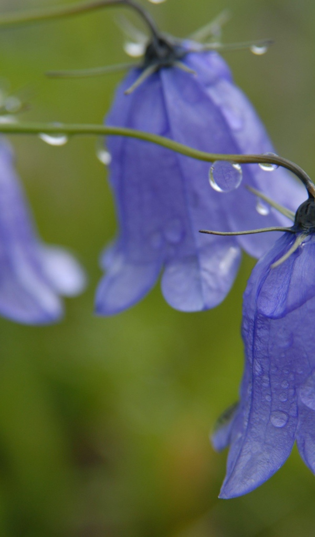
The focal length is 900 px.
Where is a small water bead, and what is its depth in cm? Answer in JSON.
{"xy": [225, 176], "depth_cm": 6.2}
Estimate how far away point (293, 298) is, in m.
0.06
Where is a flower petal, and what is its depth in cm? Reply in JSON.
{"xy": [263, 401], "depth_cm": 6.1}
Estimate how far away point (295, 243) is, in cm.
5.9
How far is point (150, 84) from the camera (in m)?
0.07
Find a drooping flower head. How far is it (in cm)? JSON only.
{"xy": [184, 181], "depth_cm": 7.4}
